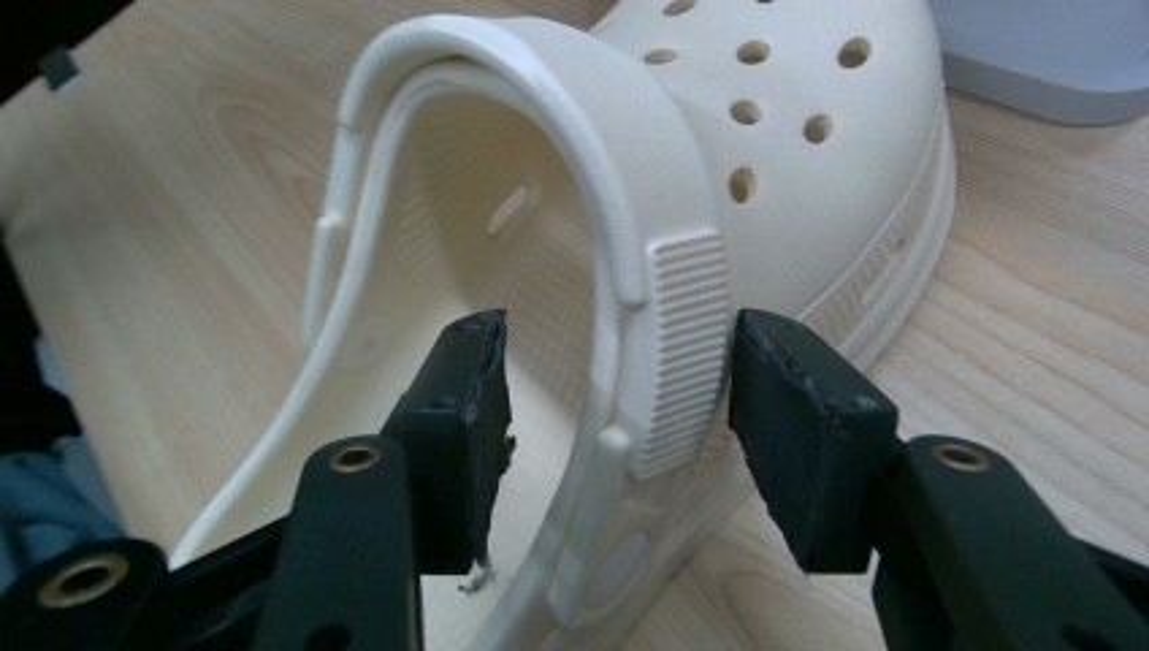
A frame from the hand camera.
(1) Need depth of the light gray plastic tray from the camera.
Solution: About 6.6 in.
